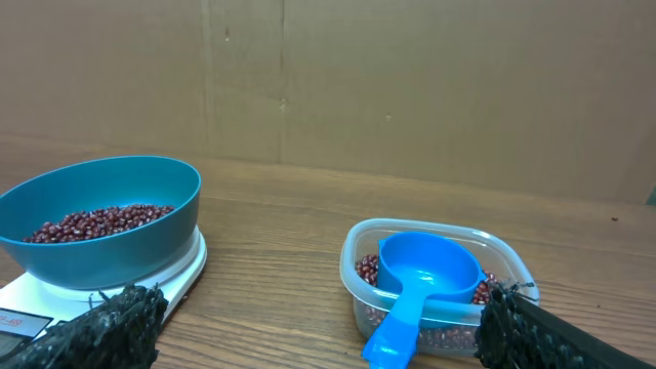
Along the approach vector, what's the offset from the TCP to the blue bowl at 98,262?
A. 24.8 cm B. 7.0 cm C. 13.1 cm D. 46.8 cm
C. 13.1 cm
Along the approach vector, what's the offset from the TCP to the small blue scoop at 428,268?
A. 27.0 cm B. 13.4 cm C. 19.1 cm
C. 19.1 cm
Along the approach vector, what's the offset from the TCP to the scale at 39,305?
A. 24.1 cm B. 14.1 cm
B. 14.1 cm
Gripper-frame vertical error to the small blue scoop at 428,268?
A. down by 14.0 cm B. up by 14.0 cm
A. down by 14.0 cm
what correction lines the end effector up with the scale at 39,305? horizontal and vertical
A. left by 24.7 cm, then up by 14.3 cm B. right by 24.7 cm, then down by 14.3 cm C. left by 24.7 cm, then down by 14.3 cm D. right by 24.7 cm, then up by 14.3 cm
C. left by 24.7 cm, then down by 14.3 cm
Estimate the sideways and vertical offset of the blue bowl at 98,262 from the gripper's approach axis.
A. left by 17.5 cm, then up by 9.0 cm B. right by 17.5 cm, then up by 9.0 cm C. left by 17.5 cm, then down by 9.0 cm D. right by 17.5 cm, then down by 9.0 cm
C. left by 17.5 cm, then down by 9.0 cm
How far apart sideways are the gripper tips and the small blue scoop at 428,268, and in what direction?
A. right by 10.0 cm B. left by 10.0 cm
A. right by 10.0 cm
